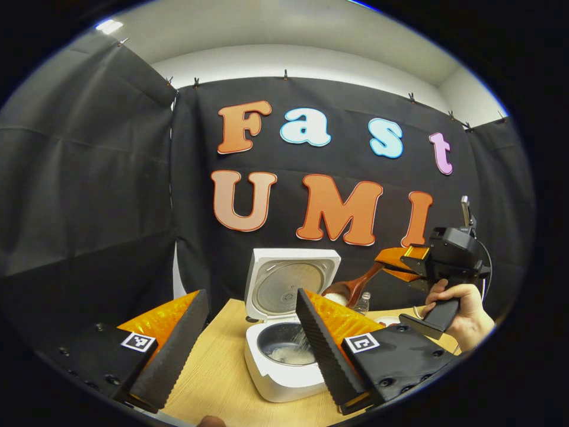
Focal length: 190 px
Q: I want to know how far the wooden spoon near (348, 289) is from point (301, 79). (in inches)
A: 42.3
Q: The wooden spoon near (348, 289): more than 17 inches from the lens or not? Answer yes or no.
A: no
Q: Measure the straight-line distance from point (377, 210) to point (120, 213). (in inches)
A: 41.3
